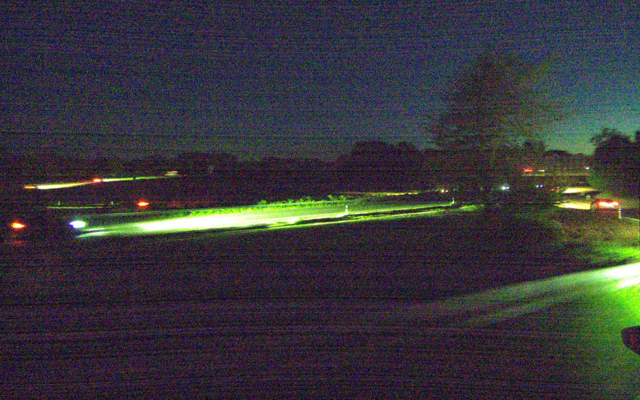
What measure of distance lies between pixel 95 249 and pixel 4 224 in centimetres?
1086

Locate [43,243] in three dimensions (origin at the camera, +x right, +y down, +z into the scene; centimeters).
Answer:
(-2043, 292, 2404)

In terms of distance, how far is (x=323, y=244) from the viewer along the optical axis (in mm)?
20366

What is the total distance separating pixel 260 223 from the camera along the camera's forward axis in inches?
1326

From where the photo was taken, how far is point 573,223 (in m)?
25.6

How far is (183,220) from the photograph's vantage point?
3590 cm

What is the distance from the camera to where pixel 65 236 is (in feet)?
87.4

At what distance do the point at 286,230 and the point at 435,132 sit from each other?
550 inches

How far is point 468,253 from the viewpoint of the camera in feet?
49.3

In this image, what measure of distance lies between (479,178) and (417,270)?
11.9 metres

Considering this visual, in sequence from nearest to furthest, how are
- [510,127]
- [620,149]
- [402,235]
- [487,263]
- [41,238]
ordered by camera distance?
[487,263] < [510,127] < [402,235] < [41,238] < [620,149]

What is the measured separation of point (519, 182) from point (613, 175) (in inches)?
2730

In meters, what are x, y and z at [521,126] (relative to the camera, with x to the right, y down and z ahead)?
(11.86, -4.35, 19.58)

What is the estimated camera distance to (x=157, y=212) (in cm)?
3801

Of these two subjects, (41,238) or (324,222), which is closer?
(41,238)

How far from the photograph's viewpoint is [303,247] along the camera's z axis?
19824mm

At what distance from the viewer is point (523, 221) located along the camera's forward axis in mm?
17517

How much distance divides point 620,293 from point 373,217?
3365 cm

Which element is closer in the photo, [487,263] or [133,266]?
[487,263]

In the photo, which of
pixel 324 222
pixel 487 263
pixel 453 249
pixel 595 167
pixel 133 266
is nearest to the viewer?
pixel 487 263

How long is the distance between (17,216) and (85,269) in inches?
156

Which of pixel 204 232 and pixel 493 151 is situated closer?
pixel 493 151

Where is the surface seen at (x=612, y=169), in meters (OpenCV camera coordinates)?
(56.65, -6.25, 64.02)
